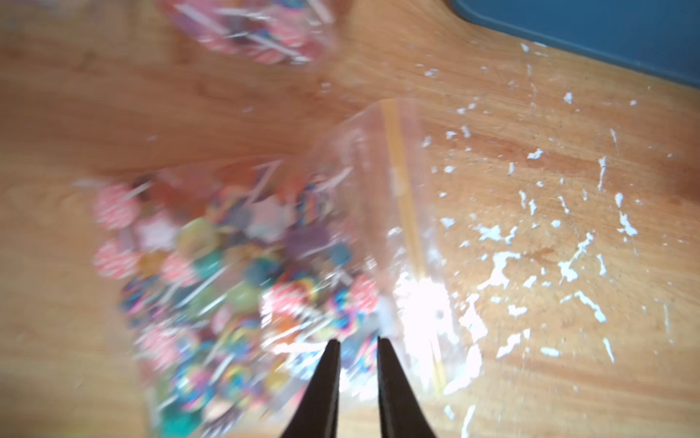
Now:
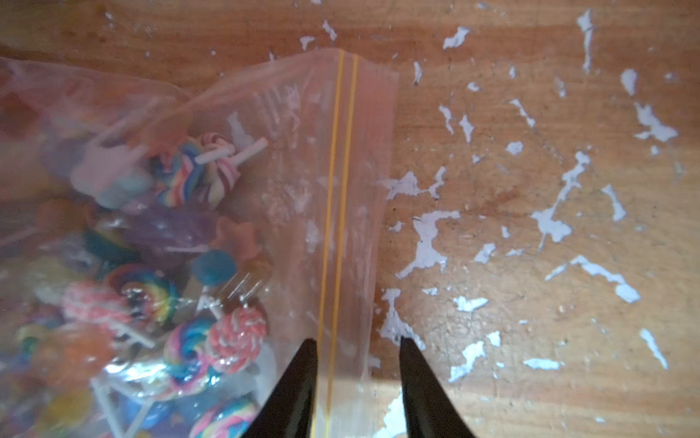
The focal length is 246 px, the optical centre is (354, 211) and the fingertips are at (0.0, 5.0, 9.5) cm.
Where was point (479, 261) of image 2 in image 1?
[526, 286]
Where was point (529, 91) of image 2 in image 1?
[568, 193]
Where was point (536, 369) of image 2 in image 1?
[546, 354]
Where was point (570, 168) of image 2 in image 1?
[582, 241]
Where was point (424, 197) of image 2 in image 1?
[502, 242]
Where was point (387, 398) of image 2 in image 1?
[458, 362]
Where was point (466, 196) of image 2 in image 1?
[525, 246]
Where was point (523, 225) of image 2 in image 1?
[553, 268]
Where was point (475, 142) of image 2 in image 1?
[535, 216]
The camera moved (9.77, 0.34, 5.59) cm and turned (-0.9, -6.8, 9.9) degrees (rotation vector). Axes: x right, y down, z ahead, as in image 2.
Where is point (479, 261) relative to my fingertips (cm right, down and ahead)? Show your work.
Match in image 1: (526, 286)
Lens distortion: small
Corrected for the turn = (526, 286) rotated by (0.9, 6.8, -9.9) degrees = (584, 253)
Shift in x = 584 − 479 = 105 px
Pixels from centre = 584 − 354 = 230 px
Depth = (focal length × move right − pixels from centre × move ahead) ÷ shift = (246 × 9.77 − 230 × 5.59) ÷ 105 = (2403.42 − 1285.7) ÷ 105 = 1117.72 ÷ 105 = 10.6 cm
Right of the camera ≈ 5.4 cm
Down from the camera ≈ 2.0 cm
From the fingertips = (right, down, depth) − fingertips = (5.4, 2.0, 10.6) − (0.0, 5.0, 9.5) = (5.4, -3.0, 1.1) cm
Between the fingers? no
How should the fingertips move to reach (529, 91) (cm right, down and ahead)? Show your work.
Match in image 1: (568, 193)
Lens distortion: small
Corrected for the turn = (568, 193) rotated by (0.9, 6.8, -9.9) degrees = (618, 143)
Shift in x = 618 − 529 = 89 px
Pixels from centre = 618 − 354 = 264 px
Depth = (focal length × move right − pixels from centre × move ahead) ÷ shift = (246 × 9.77 − 264 × 5.59) ÷ 89 = (2403.42 − 1475.76) ÷ 89 = 927.66 ÷ 89 = 10.4 cm
Right of the camera ≈ 7.5 cm
Down from the camera ≈ -4.7 cm
From the fingertips = (right, down, depth) − fingertips = (7.5, -4.7, 10.4) − (0.0, 5.0, 9.5) = (7.5, -9.7, 0.9) cm
Between the fingers? no
